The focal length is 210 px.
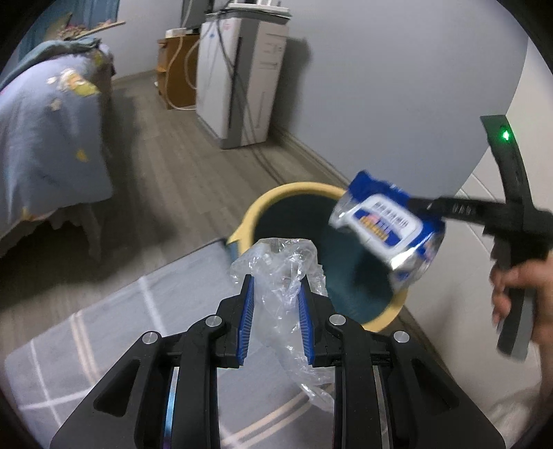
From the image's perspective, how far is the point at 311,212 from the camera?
38.9cm

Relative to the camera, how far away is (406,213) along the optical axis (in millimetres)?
216

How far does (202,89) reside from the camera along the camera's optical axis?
2.648 ft

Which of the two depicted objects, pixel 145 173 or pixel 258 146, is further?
pixel 258 146

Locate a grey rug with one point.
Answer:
(103, 331)

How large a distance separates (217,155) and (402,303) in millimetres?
814

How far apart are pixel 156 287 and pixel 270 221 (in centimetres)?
20.0

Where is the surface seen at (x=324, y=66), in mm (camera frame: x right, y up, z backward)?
(170, 583, -589)

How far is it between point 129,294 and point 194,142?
824 mm

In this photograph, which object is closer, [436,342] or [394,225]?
[394,225]

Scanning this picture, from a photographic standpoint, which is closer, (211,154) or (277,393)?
(277,393)

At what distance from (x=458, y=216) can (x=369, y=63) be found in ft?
2.024

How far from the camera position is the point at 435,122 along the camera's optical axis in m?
0.399

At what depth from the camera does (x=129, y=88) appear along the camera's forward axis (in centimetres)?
143.7

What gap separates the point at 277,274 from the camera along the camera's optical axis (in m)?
0.115

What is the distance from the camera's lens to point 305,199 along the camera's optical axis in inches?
14.37

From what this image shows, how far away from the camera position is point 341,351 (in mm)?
60

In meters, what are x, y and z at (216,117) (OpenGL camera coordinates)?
(-0.257, 0.468, -0.793)
